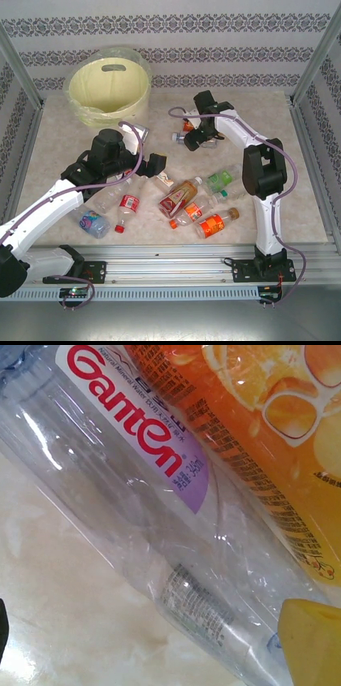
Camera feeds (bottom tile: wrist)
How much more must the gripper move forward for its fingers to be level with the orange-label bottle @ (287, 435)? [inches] 1.0 in
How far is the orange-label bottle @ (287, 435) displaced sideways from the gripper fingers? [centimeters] 4.3 cm to the right
